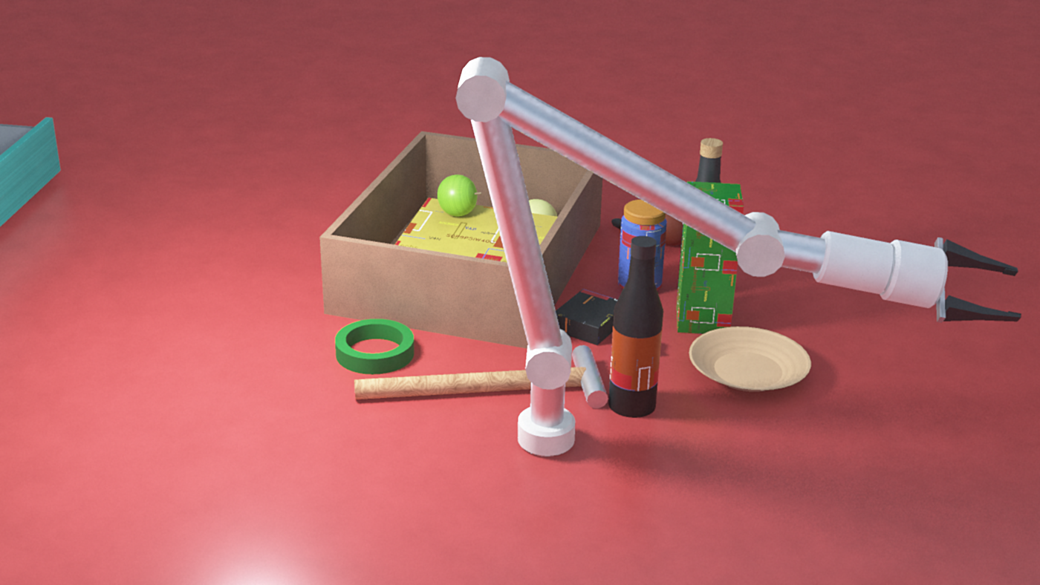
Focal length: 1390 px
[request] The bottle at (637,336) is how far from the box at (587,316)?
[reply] 0.7 feet
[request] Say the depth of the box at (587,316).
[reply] 6.2 feet
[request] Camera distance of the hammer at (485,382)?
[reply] 5.8 feet
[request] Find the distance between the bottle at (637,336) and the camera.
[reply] 5.5 feet
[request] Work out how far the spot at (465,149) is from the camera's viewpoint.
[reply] 7.2 feet
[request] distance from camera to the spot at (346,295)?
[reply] 6.3 feet
